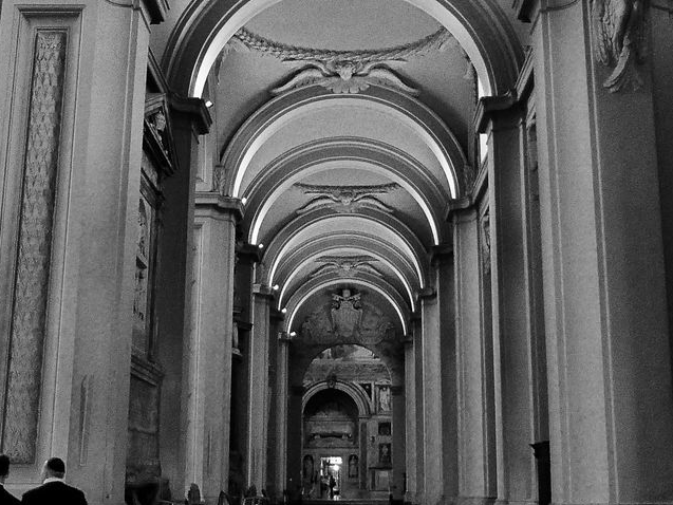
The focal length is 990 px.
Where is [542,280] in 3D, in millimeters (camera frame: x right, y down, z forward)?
(2303, 310, 10960)

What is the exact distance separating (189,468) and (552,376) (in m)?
8.94

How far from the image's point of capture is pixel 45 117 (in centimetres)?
905

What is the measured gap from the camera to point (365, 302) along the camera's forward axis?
38.4 meters

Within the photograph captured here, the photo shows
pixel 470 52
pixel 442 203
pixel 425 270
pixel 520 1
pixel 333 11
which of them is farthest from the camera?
pixel 425 270

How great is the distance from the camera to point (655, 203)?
28.0 feet

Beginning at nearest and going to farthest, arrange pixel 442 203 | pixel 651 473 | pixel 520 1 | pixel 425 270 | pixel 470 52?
pixel 651 473
pixel 520 1
pixel 470 52
pixel 442 203
pixel 425 270

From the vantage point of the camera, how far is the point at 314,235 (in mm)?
30020

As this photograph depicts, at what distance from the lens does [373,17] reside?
1708 cm

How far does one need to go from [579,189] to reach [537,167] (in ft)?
10.3

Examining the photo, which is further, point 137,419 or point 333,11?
point 333,11

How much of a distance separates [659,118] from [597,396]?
2.54m

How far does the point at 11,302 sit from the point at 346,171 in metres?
17.3

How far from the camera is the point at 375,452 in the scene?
42.6m

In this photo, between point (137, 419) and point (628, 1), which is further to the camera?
point (137, 419)

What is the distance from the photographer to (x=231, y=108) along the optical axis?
18.9 m

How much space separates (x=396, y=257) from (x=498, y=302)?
18.1 m

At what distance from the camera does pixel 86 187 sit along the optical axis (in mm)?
8918

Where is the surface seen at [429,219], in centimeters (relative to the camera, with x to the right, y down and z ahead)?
(223, -80, 2352)

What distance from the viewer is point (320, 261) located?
34.1m

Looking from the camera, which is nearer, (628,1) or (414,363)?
(628,1)

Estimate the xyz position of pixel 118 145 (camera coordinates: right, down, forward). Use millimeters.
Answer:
(-2039, -1009, 9270)

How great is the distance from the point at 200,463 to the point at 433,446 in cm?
797
